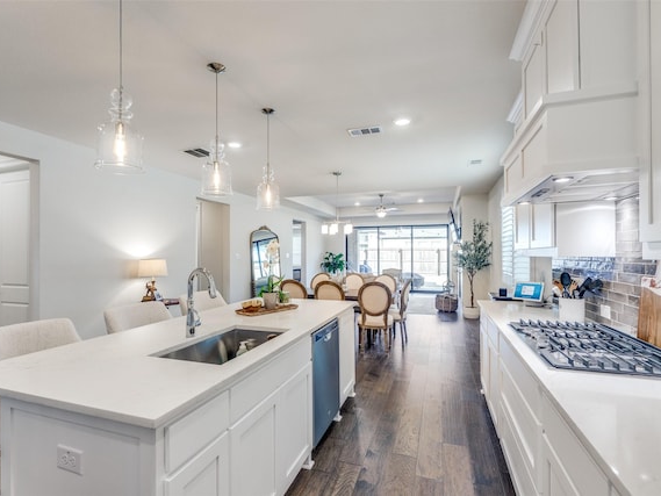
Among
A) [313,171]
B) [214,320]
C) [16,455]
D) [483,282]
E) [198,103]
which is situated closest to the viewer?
[16,455]

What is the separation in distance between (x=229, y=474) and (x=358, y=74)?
252 cm

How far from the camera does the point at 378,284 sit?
4.63 meters

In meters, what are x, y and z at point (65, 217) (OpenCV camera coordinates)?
(-2.97, -0.34, 3.70)

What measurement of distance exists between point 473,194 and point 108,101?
672cm

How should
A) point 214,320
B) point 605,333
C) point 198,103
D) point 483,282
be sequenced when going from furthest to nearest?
1. point 483,282
2. point 198,103
3. point 214,320
4. point 605,333

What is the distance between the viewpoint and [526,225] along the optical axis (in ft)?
9.88

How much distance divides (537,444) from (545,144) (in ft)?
4.14

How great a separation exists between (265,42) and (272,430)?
222 centimetres

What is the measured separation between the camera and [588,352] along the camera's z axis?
64.9 inches

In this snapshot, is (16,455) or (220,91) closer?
(16,455)

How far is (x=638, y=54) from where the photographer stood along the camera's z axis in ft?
4.23

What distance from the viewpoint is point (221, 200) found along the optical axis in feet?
21.0

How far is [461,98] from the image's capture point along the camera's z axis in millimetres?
2885

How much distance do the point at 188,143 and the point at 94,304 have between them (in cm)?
226

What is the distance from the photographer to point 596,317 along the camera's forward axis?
2440mm

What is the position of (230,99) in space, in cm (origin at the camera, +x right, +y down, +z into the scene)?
(-84, -124, 281)

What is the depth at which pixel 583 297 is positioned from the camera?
2.42m

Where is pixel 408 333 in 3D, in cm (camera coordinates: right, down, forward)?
(131, 146, 585)

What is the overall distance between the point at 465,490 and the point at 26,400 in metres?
2.23

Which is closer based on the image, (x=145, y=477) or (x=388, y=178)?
(x=145, y=477)

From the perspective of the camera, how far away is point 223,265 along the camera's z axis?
22.0 feet

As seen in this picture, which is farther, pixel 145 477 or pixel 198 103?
pixel 198 103
